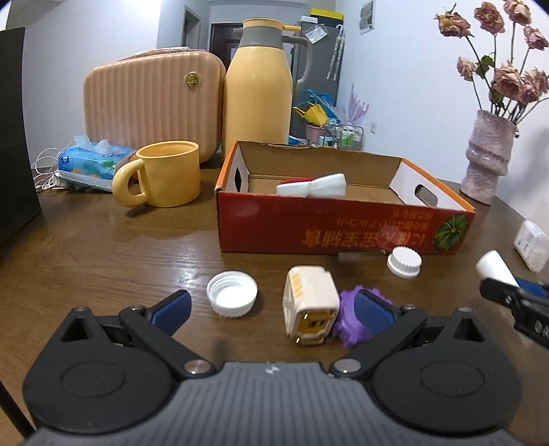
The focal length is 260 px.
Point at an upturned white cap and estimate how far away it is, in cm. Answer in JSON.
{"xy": [231, 293], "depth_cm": 20.5}
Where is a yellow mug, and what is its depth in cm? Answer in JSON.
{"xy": [164, 173], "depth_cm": 31.9}
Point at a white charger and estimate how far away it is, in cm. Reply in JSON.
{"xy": [310, 305], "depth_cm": 16.6}
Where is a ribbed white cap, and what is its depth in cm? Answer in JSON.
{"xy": [404, 261], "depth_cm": 25.5}
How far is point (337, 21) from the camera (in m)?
2.24
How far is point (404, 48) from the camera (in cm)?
116.5
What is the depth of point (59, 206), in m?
0.33
